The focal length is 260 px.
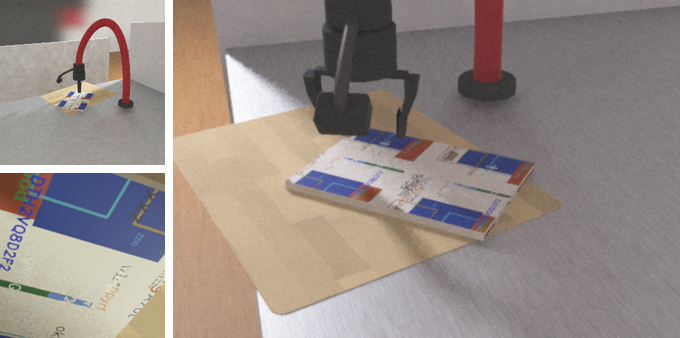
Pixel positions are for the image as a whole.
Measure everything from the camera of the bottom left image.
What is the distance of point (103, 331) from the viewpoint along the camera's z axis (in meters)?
0.18

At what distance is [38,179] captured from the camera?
0.11 meters

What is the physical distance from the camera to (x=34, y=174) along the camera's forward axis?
10.6cm

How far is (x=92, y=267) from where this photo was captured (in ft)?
0.47

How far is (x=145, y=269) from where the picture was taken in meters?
0.15
